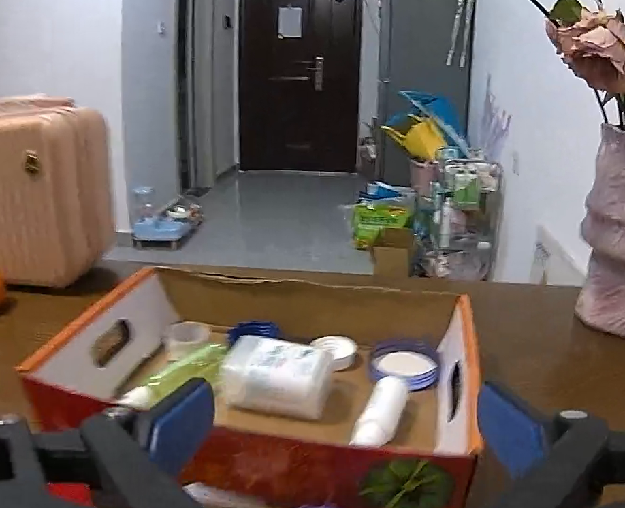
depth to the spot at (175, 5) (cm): 326
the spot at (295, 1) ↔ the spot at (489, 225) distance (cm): 340
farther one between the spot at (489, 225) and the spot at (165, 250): spot at (165, 250)
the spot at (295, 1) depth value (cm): 443
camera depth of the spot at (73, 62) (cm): 262
